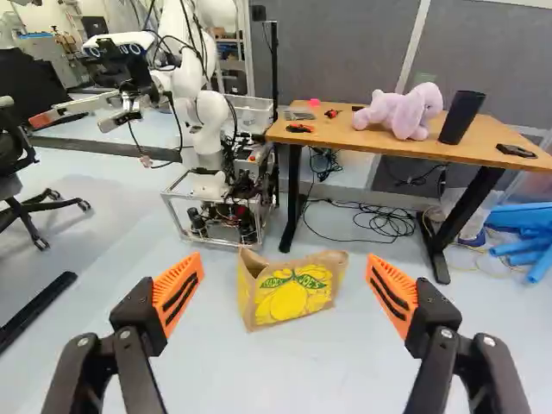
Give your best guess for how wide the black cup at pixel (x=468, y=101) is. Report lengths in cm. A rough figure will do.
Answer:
8 centimeters.
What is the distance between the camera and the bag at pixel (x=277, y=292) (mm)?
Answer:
888 millimeters.
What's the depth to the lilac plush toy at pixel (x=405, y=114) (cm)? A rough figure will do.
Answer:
73 centimeters.
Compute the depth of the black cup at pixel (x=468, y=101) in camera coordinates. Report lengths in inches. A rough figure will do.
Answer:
26 inches.
